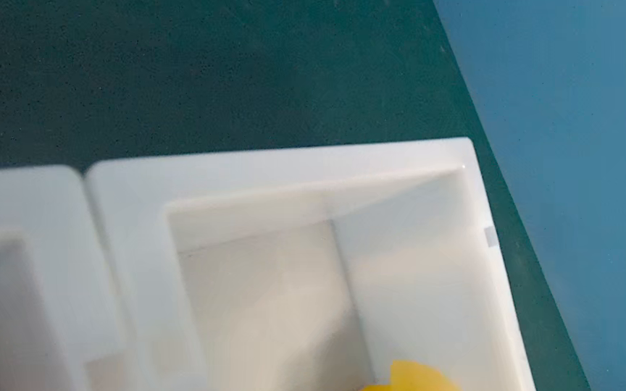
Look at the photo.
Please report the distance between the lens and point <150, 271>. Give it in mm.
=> 103 millimeters
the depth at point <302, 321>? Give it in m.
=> 0.201 meters
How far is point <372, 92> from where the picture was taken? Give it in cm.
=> 25.6 centimeters
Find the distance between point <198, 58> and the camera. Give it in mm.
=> 208 millimeters
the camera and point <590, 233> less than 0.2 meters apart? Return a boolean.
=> false
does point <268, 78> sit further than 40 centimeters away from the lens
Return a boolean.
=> false
